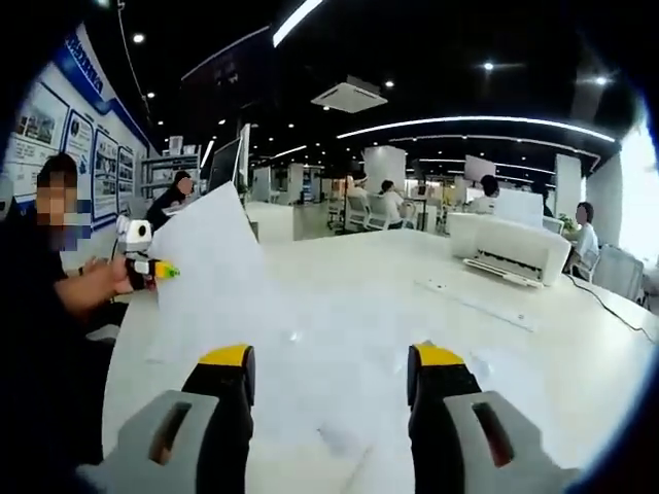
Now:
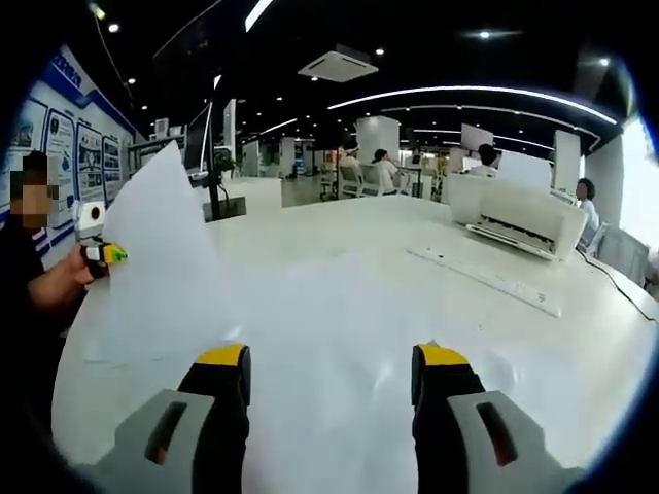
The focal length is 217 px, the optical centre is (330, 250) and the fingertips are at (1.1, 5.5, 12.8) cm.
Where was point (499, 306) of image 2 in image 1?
[491, 327]
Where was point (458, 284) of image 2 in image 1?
[454, 310]
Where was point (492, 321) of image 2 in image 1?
[484, 339]
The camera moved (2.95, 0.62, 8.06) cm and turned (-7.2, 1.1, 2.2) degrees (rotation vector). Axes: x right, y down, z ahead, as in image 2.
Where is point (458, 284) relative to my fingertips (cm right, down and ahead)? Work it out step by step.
Same point in image 1: (454, 310)
Lens distortion: too large to triangulate
Estimated depth ≈ 25.8 cm
Right of the camera ≈ 17.6 cm
Down from the camera ≈ 4.7 cm
From the fingertips = (right, down, depth) - fingertips = (17.6, 4.7, 25.8) - (1.1, 5.5, 12.8) = (16.5, -0.8, 13.0) cm
Between the fingers? no
